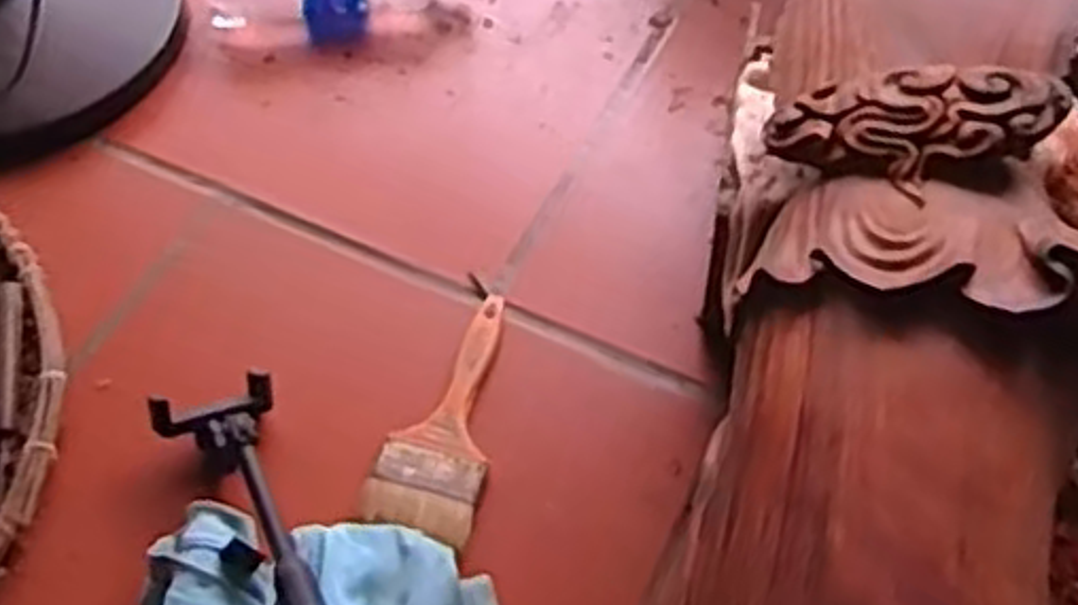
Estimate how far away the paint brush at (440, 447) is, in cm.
81.2
